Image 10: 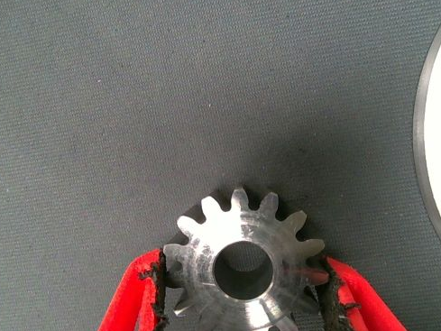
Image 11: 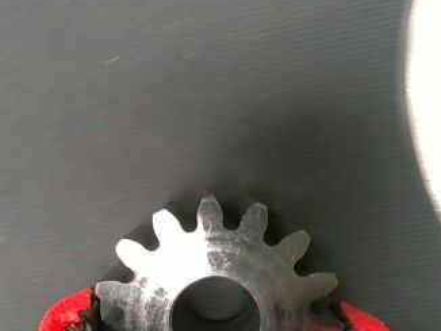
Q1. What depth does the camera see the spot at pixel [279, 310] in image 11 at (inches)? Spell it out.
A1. three inches

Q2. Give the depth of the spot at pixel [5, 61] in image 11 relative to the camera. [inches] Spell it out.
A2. four inches

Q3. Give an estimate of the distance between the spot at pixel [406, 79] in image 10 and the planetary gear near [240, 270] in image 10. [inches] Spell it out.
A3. three inches

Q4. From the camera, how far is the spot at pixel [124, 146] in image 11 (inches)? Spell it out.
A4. four inches

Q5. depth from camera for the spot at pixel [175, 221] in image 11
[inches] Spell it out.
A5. four inches

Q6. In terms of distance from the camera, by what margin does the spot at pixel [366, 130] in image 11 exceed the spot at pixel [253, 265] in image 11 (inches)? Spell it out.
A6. one inch

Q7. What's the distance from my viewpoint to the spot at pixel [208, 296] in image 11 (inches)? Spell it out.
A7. four inches

